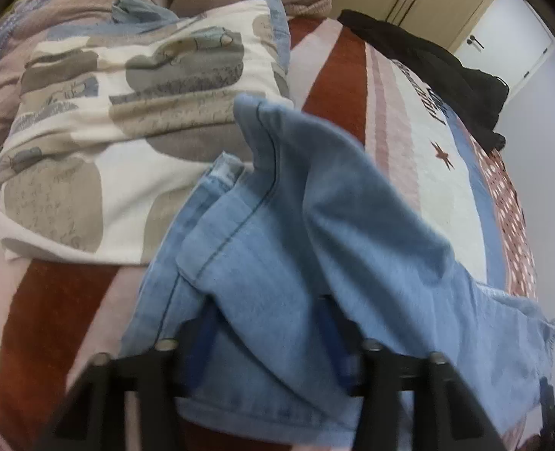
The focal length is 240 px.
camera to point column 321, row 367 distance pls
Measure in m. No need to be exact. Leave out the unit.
0.10
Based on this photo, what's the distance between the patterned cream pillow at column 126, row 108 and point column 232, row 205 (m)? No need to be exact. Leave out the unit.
0.12
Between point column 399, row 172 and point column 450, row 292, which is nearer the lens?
point column 450, row 292
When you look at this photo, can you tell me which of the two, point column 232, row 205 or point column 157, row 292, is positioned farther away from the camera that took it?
point column 232, row 205
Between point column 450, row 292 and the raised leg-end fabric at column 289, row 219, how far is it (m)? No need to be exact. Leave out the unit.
0.12
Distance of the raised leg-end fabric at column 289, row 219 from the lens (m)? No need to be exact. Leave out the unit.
0.12
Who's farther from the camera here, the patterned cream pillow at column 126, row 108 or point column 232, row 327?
patterned cream pillow at column 126, row 108
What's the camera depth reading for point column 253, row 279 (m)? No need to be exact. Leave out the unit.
0.11
